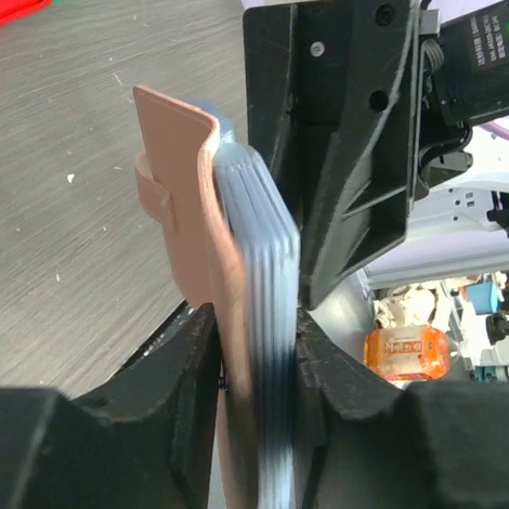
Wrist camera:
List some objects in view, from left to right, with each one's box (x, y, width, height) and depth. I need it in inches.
1. orange bottle: [364, 326, 88, 55]; 35.4 in
2. blue cup: [465, 282, 36, 33]; 62.6 in

